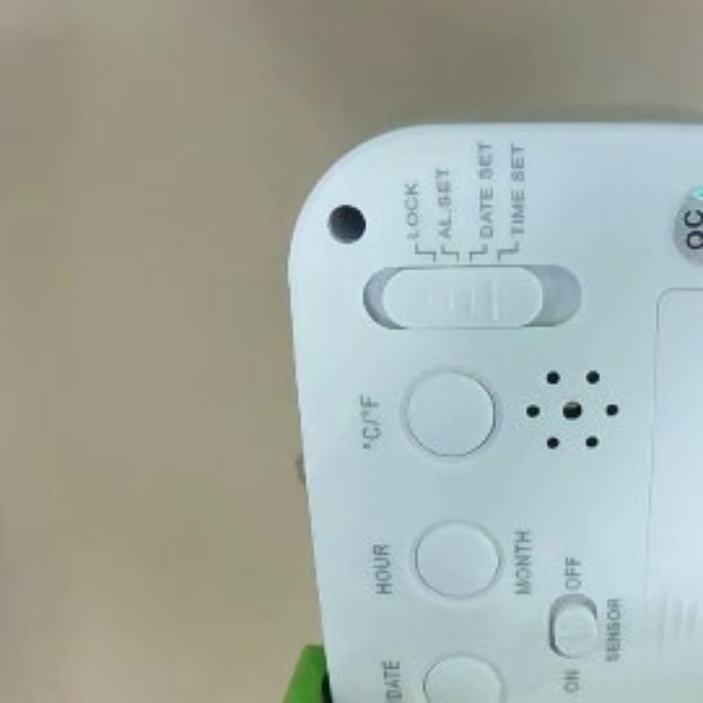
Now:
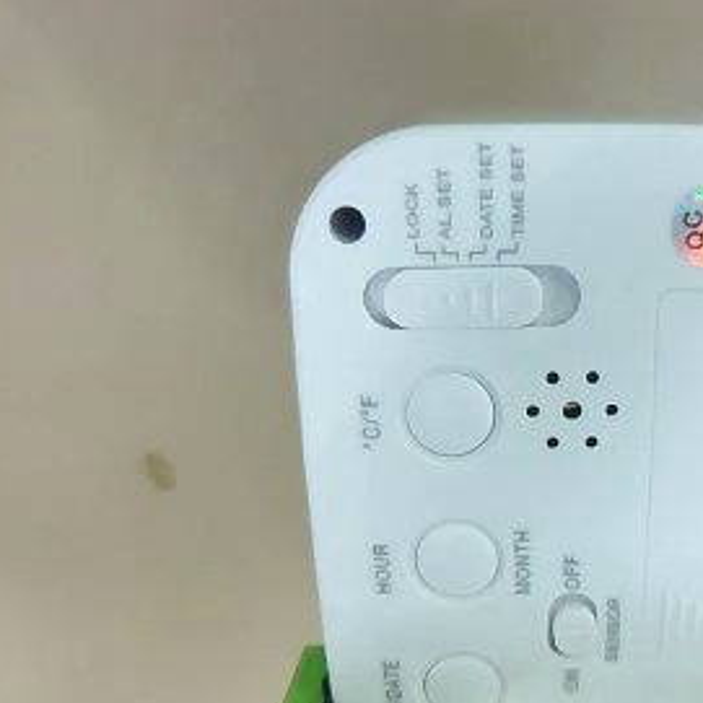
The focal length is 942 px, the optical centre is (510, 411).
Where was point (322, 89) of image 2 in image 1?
[529, 86]
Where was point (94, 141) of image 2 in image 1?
[272, 117]
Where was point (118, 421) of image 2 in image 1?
[263, 421]
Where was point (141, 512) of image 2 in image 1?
[277, 520]
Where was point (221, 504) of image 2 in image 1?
hidden
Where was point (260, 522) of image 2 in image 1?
hidden
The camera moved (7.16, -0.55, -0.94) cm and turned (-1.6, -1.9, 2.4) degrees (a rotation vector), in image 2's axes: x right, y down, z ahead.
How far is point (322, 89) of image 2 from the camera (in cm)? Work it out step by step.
Same point in image 1: (529, 86)
Lens distortion: too large to triangulate
Depth ≈ 29.0 cm
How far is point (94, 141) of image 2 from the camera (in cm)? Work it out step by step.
Same point in image 1: (272, 117)
Lens distortion: too large to triangulate
Depth ≈ 29.1 cm
